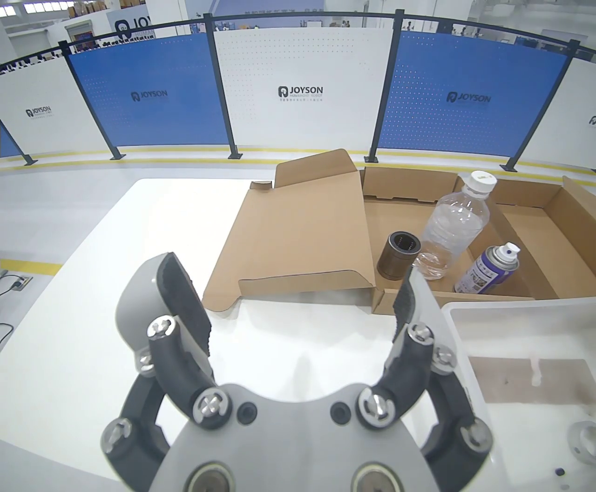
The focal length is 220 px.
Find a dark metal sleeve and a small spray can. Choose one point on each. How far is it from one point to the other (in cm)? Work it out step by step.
Dark metal sleeve: at (397, 256), depth ≈ 33.6 cm
Small spray can: at (489, 271), depth ≈ 29.1 cm
Gap in the image plane ≈ 11.0 cm
Depth gap = 33.6 - 29.1 = 4.5 cm
Total distance = sqrt(gap in the image plane^2 + depth gap^2) = sqrt(11.0^2 + 4.5^2) = 11.9 cm
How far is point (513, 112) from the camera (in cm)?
185.5
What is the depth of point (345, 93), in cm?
196.8
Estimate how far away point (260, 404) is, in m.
0.06
